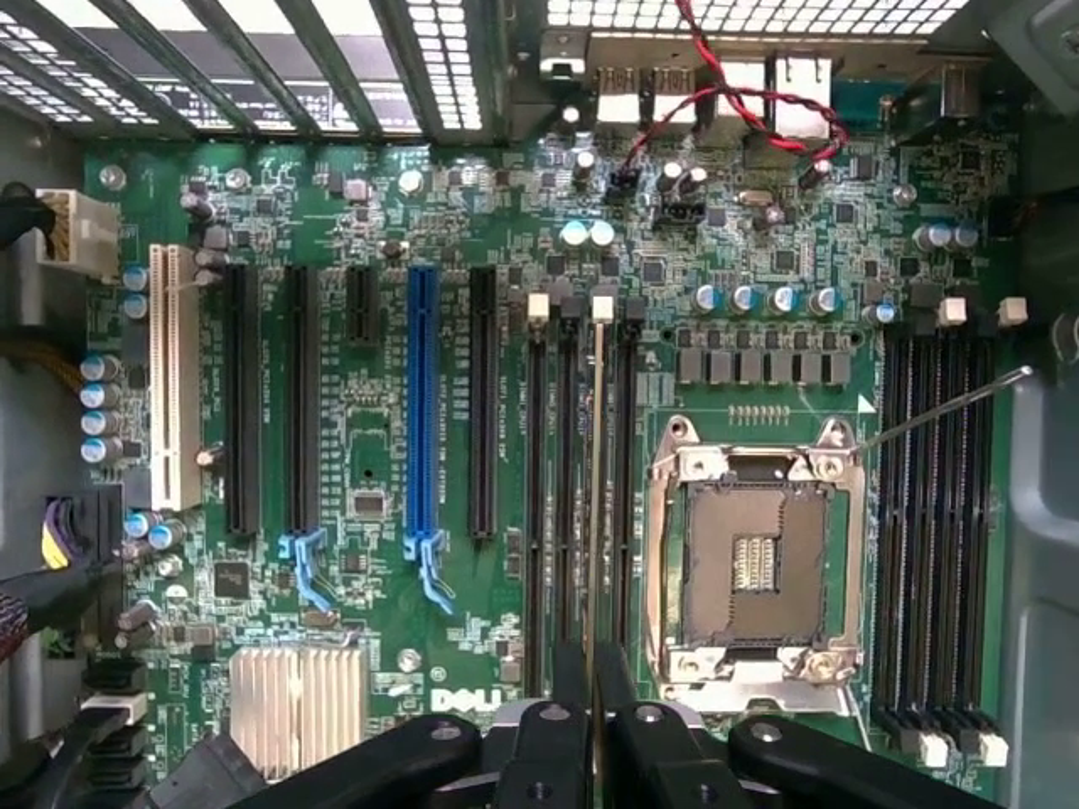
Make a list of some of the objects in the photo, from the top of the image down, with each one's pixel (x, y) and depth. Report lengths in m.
red black twisted cable: [734, 95]; 0.197 m
black RAM slot: [302, 285]; 0.221 m
white PCI slot: [174, 297]; 0.212 m
black RAM slot: [363, 300]; 0.221 m
black expansion slot: [570, 316]; 0.212 m
black RAM slot: [484, 329]; 0.220 m
green computer motherboard: [407, 364]; 0.223 m
black RAM slot: [980, 364]; 0.229 m
black RAM slot: [241, 366]; 0.223 m
black RAM slot: [536, 373]; 0.228 m
black RAM slot: [953, 444]; 0.230 m
black expansion slot: [624, 449]; 0.229 m
black RAM slot: [921, 460]; 0.229 m
blue expansion slot: [424, 540]; 0.221 m
black RAM slot: [887, 654]; 0.235 m
silver heatsink: [292, 710]; 0.227 m

